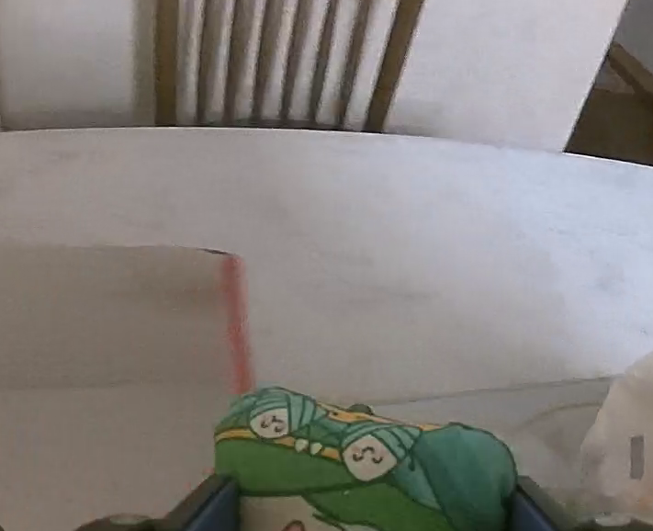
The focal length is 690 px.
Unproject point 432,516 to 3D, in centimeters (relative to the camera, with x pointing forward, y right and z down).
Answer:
(13.1, 2.1, 5.1)

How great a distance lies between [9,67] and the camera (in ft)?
3.70

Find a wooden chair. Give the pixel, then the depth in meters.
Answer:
(289,35), 1.154 meters

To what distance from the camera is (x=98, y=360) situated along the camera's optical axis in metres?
0.38

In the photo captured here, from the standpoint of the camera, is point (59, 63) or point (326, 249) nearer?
point (326, 249)

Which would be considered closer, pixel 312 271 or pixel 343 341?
pixel 343 341

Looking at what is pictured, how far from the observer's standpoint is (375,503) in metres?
0.13

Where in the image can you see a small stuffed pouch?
[363, 513]

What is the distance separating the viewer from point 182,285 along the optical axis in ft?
1.16

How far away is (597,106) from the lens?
2510 mm

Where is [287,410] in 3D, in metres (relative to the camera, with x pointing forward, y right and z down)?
(0.155, -0.009, 0.033)

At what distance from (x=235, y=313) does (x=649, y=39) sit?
2974 mm

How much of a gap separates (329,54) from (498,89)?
0.45m

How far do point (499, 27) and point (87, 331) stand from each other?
118.4 centimetres

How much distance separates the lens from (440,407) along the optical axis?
1.411ft

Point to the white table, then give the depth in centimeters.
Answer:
(482, 237), 56.5 centimeters

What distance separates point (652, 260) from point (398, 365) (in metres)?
0.30

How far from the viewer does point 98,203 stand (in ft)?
1.69

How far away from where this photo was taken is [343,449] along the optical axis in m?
0.14

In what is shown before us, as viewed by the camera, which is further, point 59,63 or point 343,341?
point 59,63
